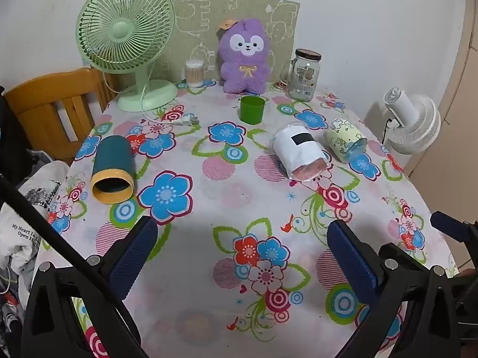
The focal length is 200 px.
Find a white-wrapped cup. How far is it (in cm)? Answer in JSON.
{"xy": [299, 152], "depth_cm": 28.2}
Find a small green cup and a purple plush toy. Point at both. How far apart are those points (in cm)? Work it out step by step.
Small green cup: pixel (252, 110), depth ≈ 40.1 cm
Purple plush toy: pixel (244, 57), depth ≈ 47.6 cm
Gap in the image plane ≈ 16.4 cm
Depth gap = 47.6 - 40.1 = 7.5 cm
Distance = sqrt(gap in the image plane^2 + depth gap^2) = sqrt(16.4^2 + 7.5^2) = 18.0 cm
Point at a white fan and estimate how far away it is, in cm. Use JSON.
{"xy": [411, 123], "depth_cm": 58.6}
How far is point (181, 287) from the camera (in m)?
0.18
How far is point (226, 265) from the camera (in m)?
0.21
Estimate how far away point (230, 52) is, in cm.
47.8
